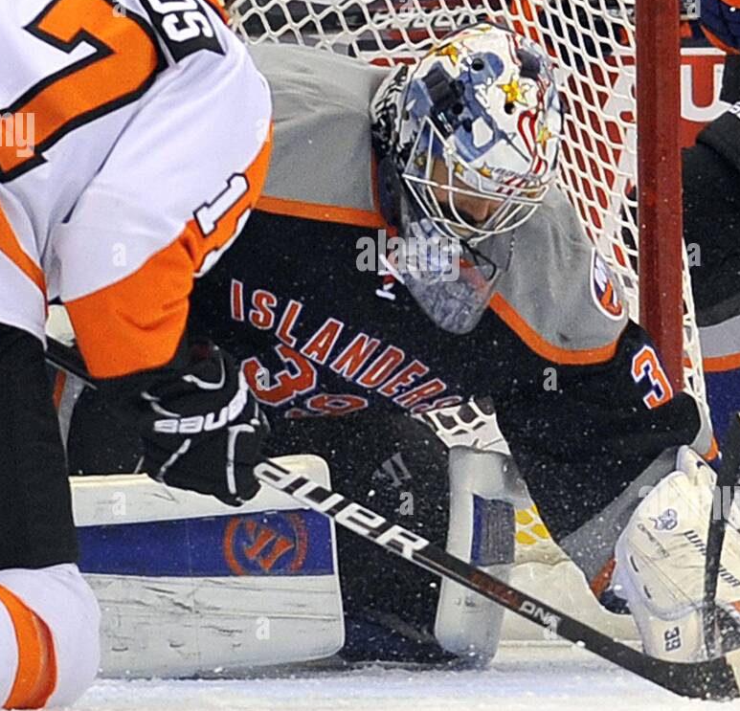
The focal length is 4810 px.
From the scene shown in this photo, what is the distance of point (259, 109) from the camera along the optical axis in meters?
4.95

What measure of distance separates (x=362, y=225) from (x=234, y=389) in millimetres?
653

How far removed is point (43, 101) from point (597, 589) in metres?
1.27

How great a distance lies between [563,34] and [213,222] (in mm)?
1417

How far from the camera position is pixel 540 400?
5.78m

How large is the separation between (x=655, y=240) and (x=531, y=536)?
0.75m

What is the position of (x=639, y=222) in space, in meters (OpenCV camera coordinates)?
(0.33, -0.16, 5.94)

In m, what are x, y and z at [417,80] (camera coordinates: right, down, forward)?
(0.05, -0.31, 5.48)

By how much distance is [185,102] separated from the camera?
485 centimetres

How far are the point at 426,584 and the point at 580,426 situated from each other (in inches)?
15.6

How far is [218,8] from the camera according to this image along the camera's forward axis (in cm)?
520

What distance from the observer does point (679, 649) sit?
18.3ft

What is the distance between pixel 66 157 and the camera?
4.87m

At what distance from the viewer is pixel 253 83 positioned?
4.96 m

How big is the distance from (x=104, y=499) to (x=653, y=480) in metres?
0.68

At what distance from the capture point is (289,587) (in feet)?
19.3

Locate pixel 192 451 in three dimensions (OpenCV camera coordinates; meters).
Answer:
(-0.19, 0.10, 5.04)

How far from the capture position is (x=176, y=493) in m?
5.90
